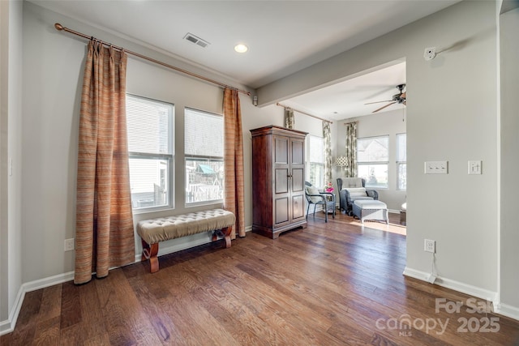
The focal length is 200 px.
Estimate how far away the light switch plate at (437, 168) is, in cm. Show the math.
Edge pixels: (424, 167), (448, 167)
Actual span ≈ 24.4 cm
Span in pixels = 448 - 424 = 24 px
Distance = focal length * actual span / span in pixels = 200 * 24.4 / 24 = 203.3 cm
